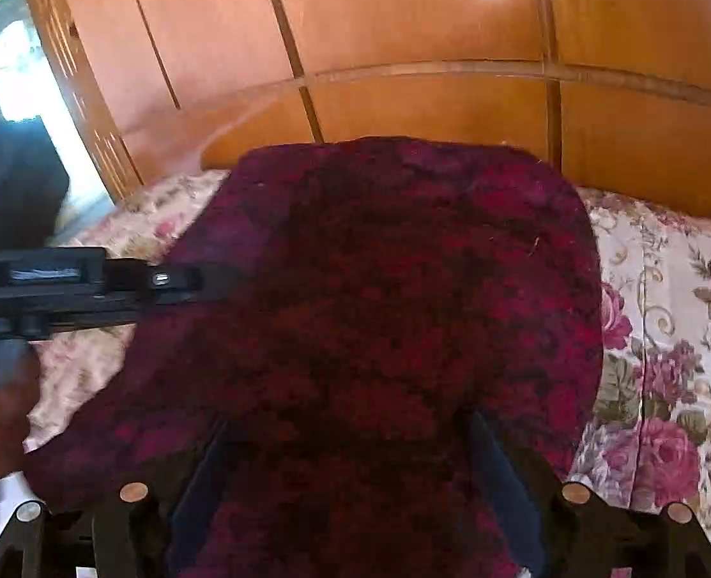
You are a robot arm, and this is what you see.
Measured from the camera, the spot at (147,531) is 6.0 cm away.
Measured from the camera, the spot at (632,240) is 27.7 cm away.
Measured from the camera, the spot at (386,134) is 59.3 cm away.
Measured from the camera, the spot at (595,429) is 16.9 cm away.
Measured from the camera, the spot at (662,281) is 23.4 cm away.
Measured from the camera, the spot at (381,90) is 54.7 cm away.
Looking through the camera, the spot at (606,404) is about 17.8 cm away.
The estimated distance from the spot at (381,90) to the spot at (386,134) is 7.3 cm.
